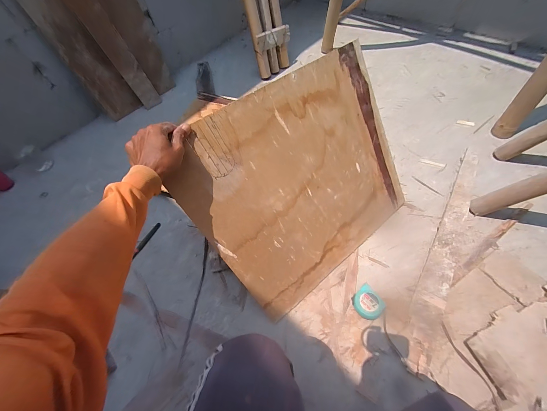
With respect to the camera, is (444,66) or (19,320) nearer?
(19,320)

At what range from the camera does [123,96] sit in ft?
3.731

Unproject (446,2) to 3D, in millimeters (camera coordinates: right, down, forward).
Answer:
(1023, -1199, 1369)

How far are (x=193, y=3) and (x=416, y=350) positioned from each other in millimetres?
1789

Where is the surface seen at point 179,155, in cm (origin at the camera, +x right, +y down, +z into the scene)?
(-16.6, -8.8, 41.0)

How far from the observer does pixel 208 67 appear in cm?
133.0

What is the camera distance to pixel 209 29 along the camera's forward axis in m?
1.381

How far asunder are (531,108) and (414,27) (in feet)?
3.234

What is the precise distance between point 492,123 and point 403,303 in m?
0.910

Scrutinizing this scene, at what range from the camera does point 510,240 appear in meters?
0.717

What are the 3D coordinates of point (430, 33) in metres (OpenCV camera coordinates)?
(0.964, -1.051, 1.424)

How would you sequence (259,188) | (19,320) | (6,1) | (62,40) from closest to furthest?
1. (19,320)
2. (259,188)
3. (6,1)
4. (62,40)

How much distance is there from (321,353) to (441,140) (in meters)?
0.946

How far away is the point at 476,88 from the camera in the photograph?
1.095m

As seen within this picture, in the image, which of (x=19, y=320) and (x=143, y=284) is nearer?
(x=19, y=320)

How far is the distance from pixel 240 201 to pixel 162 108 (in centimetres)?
97.2

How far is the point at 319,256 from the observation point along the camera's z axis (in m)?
0.677

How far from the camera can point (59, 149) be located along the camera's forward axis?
1.075 metres

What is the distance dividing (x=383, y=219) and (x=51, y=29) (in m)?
1.416

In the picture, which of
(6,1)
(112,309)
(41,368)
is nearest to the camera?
(41,368)

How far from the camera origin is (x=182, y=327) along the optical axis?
67.0cm

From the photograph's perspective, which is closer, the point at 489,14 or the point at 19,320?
the point at 19,320

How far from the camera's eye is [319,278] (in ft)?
2.289
